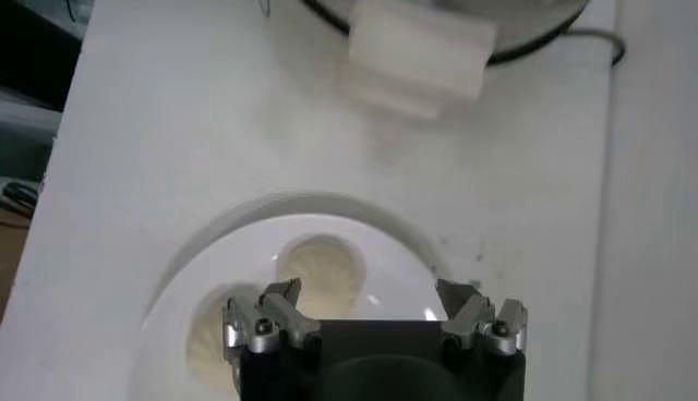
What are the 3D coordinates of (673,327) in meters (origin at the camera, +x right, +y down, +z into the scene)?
(0.298, 0.114, 0.334)

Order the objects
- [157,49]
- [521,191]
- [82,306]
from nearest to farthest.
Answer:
[82,306], [157,49], [521,191]

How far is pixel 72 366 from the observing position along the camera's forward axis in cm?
32.6

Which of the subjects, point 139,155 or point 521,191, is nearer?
point 139,155

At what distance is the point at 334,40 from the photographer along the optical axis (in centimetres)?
40.1

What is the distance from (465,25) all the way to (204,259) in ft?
0.928

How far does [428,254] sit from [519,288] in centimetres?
11.6

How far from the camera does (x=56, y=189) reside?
0.340 meters

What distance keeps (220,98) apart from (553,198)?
393 millimetres

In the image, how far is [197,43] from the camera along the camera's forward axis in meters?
0.377

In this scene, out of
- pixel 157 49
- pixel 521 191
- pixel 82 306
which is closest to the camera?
pixel 82 306

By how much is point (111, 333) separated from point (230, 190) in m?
0.172

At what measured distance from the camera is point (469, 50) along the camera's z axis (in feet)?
0.684

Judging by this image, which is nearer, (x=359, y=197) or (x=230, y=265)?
(x=230, y=265)

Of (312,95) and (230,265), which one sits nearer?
(230,265)

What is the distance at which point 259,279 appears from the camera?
353 mm

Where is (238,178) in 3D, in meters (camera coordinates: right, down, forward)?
(-0.117, -0.027, 0.369)

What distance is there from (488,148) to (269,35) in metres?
0.275

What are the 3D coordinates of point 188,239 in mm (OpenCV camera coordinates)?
(-162, 34, 355)

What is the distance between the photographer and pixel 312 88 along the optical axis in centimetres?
39.1

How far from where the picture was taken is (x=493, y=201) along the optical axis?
41.4 centimetres

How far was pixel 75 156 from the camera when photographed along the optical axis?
346 mm

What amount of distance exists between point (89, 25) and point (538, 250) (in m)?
0.537
